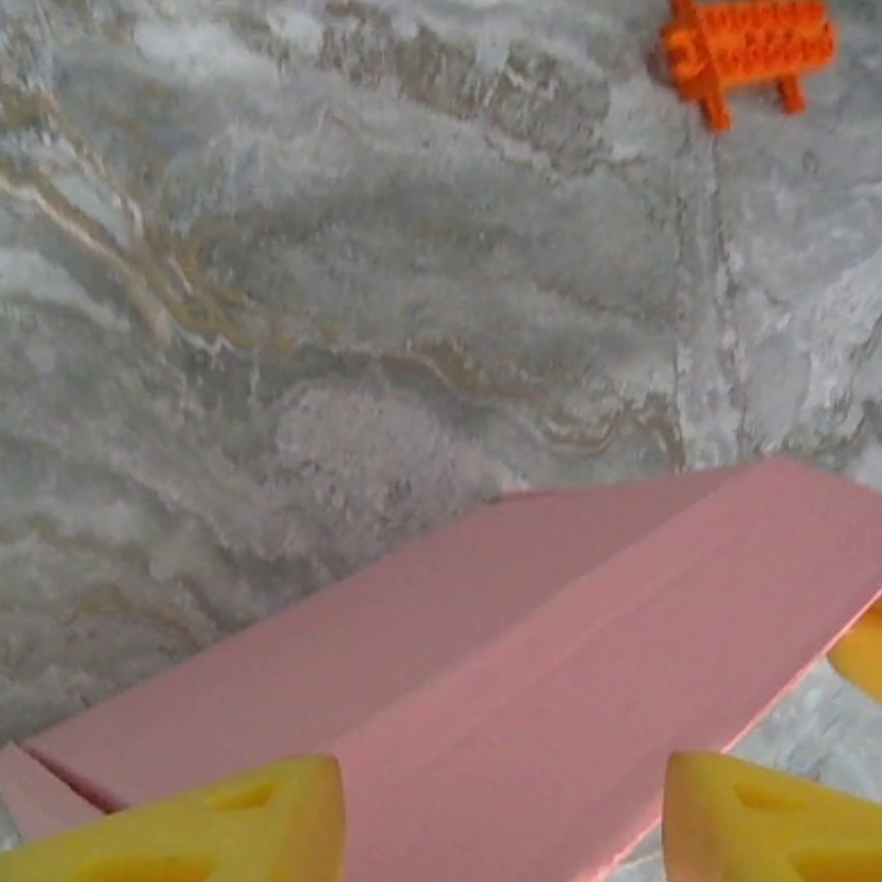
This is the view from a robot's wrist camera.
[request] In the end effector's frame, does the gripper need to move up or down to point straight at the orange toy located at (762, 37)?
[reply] up
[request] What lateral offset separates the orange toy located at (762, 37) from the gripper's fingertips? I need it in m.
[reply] right by 0.107 m
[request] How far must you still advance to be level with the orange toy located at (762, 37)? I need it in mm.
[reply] approx. 337 mm
